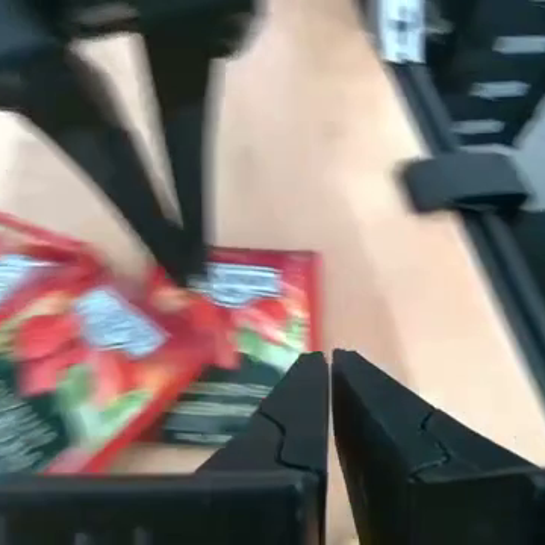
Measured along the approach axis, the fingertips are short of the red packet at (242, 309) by 7 centimetres.
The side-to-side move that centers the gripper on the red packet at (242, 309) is 2 centimetres left.
